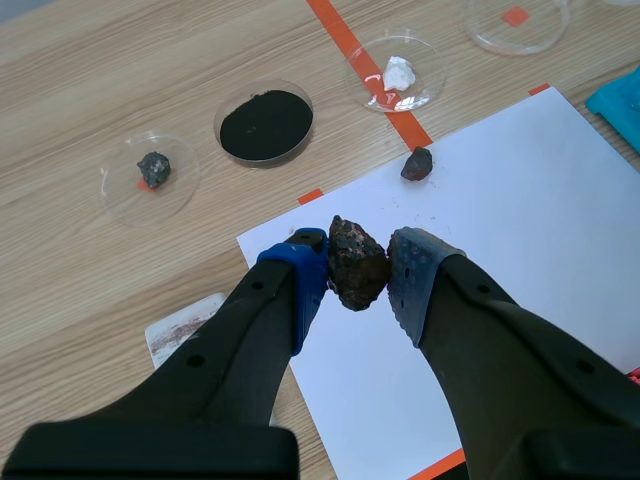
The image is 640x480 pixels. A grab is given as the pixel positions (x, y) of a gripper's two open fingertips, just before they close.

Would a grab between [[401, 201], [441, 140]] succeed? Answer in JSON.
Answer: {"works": true}

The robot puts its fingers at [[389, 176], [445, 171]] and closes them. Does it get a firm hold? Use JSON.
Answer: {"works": true}

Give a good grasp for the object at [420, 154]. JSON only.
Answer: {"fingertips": [[398, 157], [441, 180]]}

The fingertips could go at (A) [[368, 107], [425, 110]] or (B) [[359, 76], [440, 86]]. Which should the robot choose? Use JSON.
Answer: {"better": "B", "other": "misses"}

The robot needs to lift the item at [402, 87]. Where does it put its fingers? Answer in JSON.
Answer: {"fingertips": [[371, 78], [427, 80]]}

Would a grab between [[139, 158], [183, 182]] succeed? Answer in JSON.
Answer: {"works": true}

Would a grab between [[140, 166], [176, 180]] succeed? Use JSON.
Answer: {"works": true}

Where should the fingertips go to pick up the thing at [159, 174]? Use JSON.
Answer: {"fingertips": [[124, 194], [192, 148]]}

